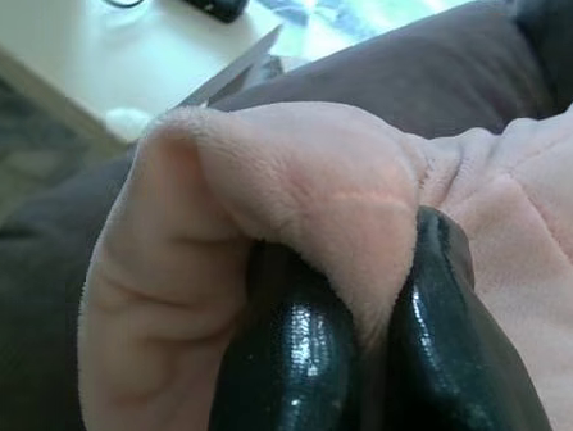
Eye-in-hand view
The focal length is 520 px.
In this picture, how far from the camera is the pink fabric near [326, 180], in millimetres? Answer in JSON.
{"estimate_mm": 65}
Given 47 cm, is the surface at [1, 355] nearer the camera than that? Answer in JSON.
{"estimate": true}
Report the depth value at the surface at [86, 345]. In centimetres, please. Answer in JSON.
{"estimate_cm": 10.0}
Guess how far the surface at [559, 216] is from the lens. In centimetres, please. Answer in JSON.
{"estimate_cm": 10.1}
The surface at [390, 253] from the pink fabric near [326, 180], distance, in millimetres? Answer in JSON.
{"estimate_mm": 12}
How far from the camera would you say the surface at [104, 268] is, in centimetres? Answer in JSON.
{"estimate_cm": 9.1}
